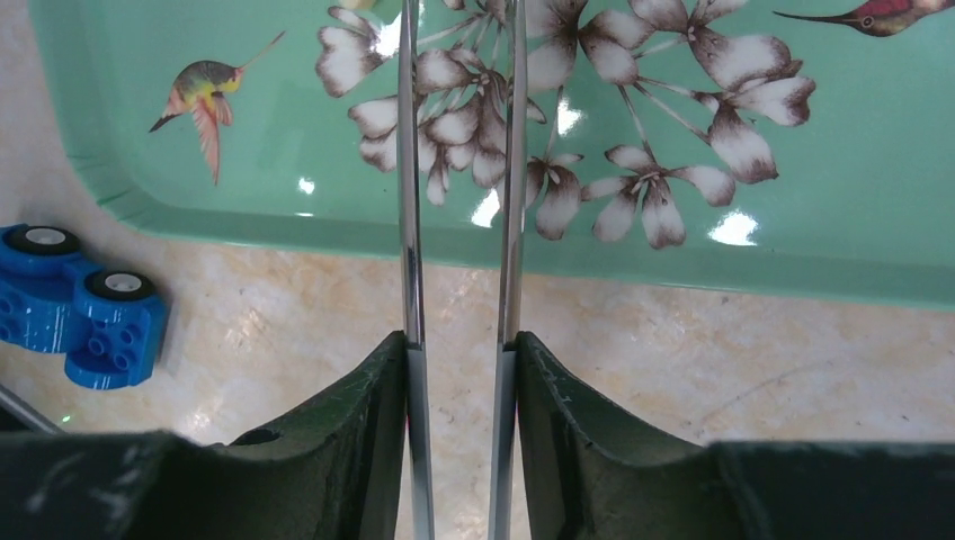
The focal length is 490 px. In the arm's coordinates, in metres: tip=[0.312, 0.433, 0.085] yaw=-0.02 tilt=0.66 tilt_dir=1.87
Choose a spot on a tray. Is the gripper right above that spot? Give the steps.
Tray: at (787, 111)
Going straight down, the gripper lands at: (502, 285)
Offset right in the image ~ 0.097 m
Offset up in the image ~ 0.070 m
Image right, in the arm's axes = (cos(yaw), sin(yaw)) = (cos(-0.02), sin(-0.02)) = (1.000, -0.020)
Image up, in the arm's axes = (-sin(yaw), cos(yaw)) = (0.020, 1.000)
Move = offset right * image right + offset up * image up = 0.097 * (1.000, -0.020) + 0.070 * (0.020, 1.000) = (0.098, 0.068) m
Goal = tip + move = (0.312, 0.433) + (0.098, 0.068) = (0.410, 0.501) m
Distance to move = sqrt(0.098**2 + 0.068**2) = 0.119 m
Lined up (within 0.02 m)? 0.119 >= 0.02, so no
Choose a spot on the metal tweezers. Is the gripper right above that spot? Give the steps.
Metal tweezers: at (506, 399)
Going straight down, the gripper lands at: (502, 285)
Offset right in the image ~ 0.016 m
Offset up in the image ~ -0.009 m
Image right, in the arm's axes = (cos(yaw), sin(yaw)) = (cos(-0.02), sin(-0.02)) = (1.000, -0.020)
Image up, in the arm's axes = (-sin(yaw), cos(yaw)) = (0.020, 1.000)
Move = offset right * image right + offset up * image up = 0.016 * (1.000, -0.020) + (-0.009) * (0.020, 1.000) = (0.016, -0.009) m
Goal = tip + move = (0.312, 0.433) + (0.016, -0.009) = (0.328, 0.424) m
Distance to move = sqrt(0.016**2 + (-0.009)**2) = 0.018 m
Lined up (within 0.02 m)? 0.018 < 0.02, so yes
